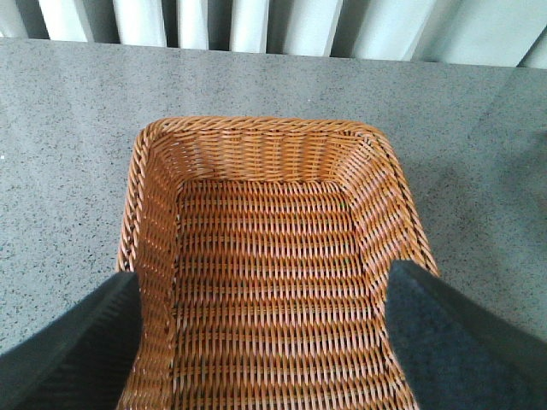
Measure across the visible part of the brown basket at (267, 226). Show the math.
Actual size ≈ 24.3 cm
Opposite edges: (117, 263), (434, 263)
Size in pixels = 434 - 117 = 317 px
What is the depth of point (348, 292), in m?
0.369
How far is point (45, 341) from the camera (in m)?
0.074
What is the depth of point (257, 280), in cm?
36.6
